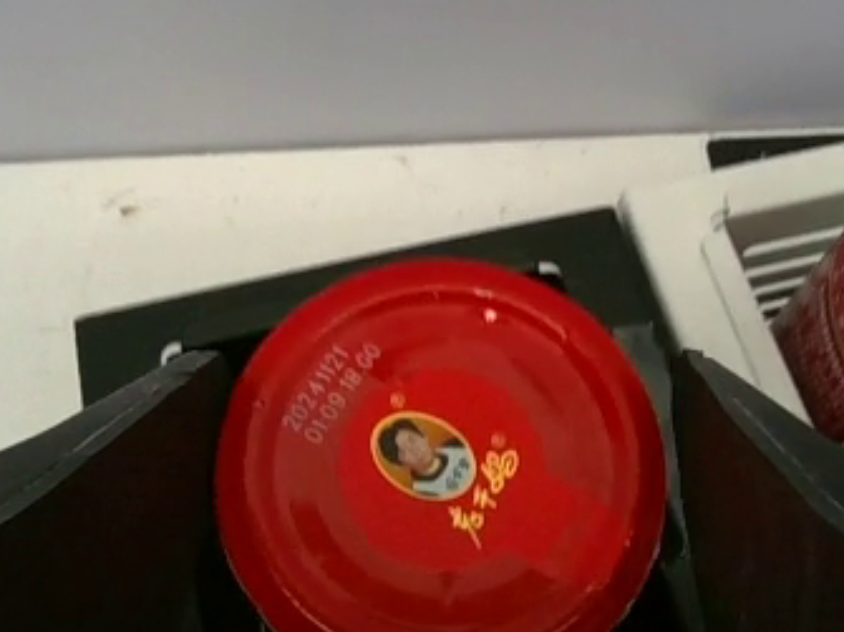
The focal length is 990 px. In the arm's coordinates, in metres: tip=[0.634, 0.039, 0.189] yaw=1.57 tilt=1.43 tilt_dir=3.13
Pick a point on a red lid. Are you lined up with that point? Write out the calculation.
Red lid: pixel (442, 489)
Spot straight below the gripper: (447, 381)
Gap right in the picture ≈ 0.000 m
Gap up in the picture ≈ -0.019 m
Picture right, in the arm's axes = (cos(yaw), sin(yaw)) = (cos(1.57), sin(1.57)) = (0.001, 1.000)
Picture up, in the arm's axes = (-sin(yaw), cos(yaw)) = (-1.000, 0.001)
Move = gap right × picture right + gap up × picture up = 0.000 × (0.001, 1.000) + (-0.019) × (-1.000, 0.001) = (0.019, 0.000) m
Goal = tip + move = (0.634, 0.039) + (0.019, 0.000) = (0.653, 0.039) m
Length of the move = √(0.019² + 0.000²) = 0.019 m
Lined up (within 0.02 m)? 0.019 < 0.02, so yes
